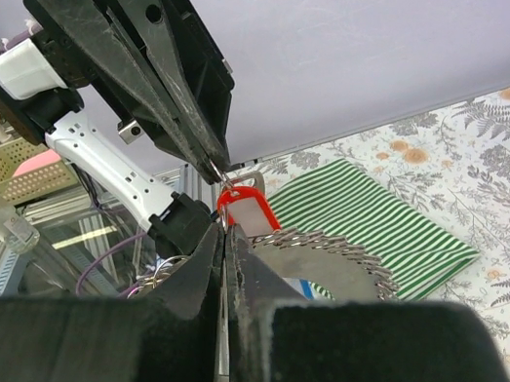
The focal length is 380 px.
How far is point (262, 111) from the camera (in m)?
0.80
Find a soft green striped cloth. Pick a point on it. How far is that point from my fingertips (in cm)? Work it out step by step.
Where the fingertips would meet: at (226, 230), depth ~ 14.9 cm
Soft green striped cloth: at (334, 200), depth ~ 63.9 cm
Forward = object depth - fingertip depth = 63.9 - 14.9 = 49.0 cm
Right of the fingertips ~ 17.8 cm
Down from the fingertips ~ 1.1 cm
Total distance = sqrt(forward**2 + right**2 + down**2) = sqrt(49.0**2 + 17.8**2 + 1.1**2) = 52.1 cm
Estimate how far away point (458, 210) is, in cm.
56.3
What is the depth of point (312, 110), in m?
0.81
